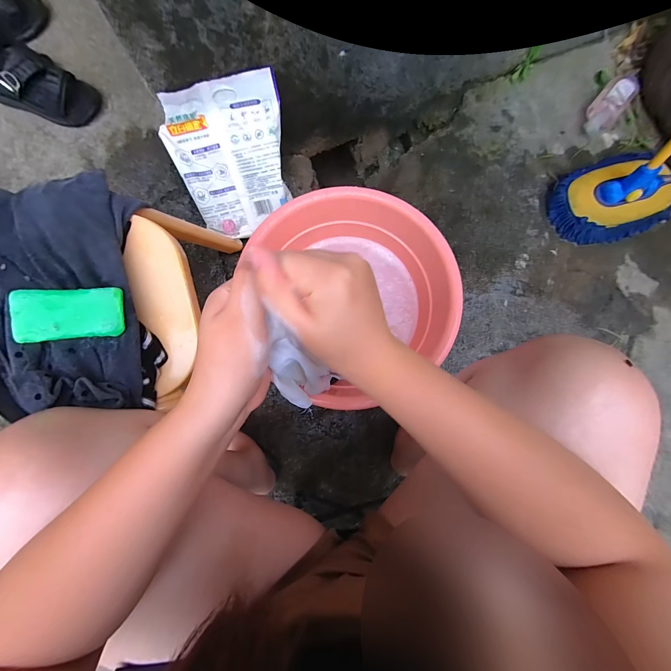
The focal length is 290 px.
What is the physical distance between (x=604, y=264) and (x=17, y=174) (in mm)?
1332

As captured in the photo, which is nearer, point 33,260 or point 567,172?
point 33,260

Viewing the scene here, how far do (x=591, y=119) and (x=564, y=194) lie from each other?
21.0 cm

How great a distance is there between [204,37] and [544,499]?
72.3cm

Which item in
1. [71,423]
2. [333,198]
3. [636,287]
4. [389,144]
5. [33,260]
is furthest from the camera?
[389,144]

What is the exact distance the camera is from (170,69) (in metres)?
0.482

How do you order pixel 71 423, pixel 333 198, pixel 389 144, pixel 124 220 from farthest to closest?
pixel 389 144
pixel 333 198
pixel 124 220
pixel 71 423

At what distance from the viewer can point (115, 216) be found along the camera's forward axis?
15.34 inches

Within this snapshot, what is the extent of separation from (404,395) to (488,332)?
56.8 cm

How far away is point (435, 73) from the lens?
669 mm

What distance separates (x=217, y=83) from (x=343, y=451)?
2.533ft

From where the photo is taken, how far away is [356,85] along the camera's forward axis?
0.623m

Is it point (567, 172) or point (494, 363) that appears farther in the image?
point (567, 172)

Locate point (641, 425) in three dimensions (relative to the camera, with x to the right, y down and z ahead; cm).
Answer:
(24.9, 7.3, 23.7)

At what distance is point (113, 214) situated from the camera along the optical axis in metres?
0.390

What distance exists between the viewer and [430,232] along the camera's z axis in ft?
1.939

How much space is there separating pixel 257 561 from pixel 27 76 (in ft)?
3.124

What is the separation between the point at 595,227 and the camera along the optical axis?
67.4 centimetres

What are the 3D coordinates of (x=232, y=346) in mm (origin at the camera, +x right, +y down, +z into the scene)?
(-67, 7, 190)

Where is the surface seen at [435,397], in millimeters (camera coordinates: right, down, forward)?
(71, 44, 206)

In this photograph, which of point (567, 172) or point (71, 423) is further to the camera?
point (567, 172)

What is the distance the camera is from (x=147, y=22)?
0.419 m

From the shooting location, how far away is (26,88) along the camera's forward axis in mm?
582
